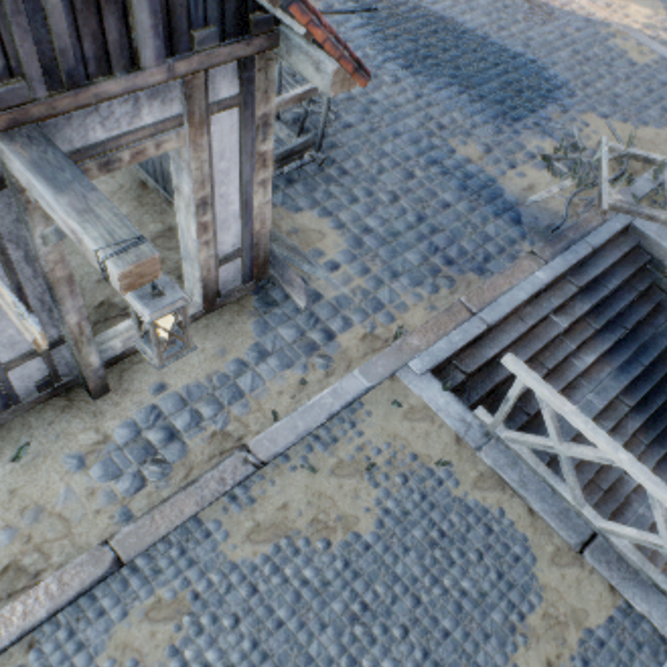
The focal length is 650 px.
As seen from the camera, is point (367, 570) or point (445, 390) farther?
point (445, 390)

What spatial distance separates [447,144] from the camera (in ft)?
31.6

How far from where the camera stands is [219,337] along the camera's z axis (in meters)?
7.06

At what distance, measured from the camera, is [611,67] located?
1166 centimetres

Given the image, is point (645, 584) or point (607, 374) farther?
point (607, 374)

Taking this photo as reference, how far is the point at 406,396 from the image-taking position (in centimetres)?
683

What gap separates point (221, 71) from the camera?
17.3ft

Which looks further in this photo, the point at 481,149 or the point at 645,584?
the point at 481,149

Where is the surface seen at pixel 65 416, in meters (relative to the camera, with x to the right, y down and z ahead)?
(-2.48, 0.80, 6.31)

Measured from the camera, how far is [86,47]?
4.15 m

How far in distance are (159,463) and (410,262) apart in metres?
3.84

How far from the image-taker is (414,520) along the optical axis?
19.6ft

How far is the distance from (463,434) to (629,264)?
169 inches

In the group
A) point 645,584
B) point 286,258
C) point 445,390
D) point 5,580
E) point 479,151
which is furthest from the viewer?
point 479,151

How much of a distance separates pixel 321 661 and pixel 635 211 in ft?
23.9

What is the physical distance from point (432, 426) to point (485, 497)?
35.5 inches

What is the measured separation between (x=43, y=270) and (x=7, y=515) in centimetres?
218

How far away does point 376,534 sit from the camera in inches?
231

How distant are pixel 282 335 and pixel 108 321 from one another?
5.93ft

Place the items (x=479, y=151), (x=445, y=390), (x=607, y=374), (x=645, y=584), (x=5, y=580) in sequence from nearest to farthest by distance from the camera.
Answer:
(x=5, y=580), (x=645, y=584), (x=445, y=390), (x=607, y=374), (x=479, y=151)

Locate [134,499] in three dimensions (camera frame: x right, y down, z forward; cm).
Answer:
(-173, 149, 587)

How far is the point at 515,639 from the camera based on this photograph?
5386 mm

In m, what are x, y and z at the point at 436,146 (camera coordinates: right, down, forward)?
(1.56, -2.72, 9.57)
